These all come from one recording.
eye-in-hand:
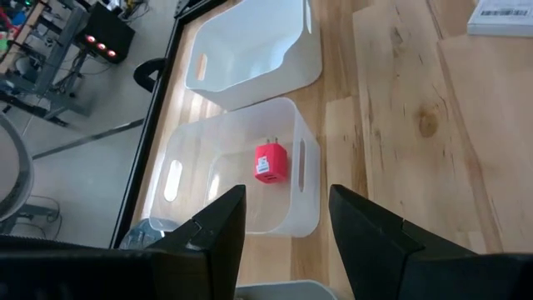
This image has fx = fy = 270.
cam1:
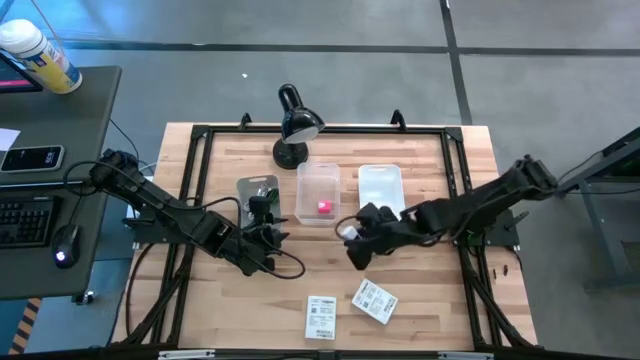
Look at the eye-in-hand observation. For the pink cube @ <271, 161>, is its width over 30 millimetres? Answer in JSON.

{"answer": true}

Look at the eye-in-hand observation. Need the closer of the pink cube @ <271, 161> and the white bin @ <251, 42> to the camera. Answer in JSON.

{"answer": "pink cube"}

